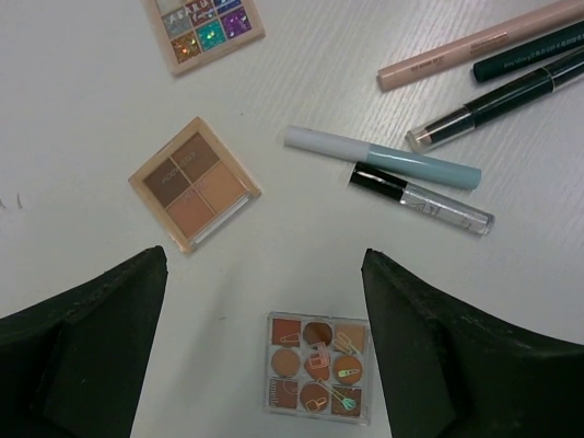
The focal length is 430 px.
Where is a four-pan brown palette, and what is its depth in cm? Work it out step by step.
Pixel: (194, 184)
Opposite edges: (155, 216), (230, 153)
Span in pixels = √((230 - 155)² + (216 - 153)²) = 98 px
Physical span ≈ 6.9 cm
Distance = focal length × physical span / span in pixels = 430 × 6.9 / 98 = 30.3 cm
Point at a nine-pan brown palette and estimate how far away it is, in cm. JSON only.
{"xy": [317, 366], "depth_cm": 28.0}
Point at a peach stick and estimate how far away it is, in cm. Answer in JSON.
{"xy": [487, 38], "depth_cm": 25.8}
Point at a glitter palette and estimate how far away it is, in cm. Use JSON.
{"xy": [201, 8], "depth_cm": 29.4}
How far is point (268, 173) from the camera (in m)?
0.289
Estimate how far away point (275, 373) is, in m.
0.288
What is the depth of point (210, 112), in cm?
29.7
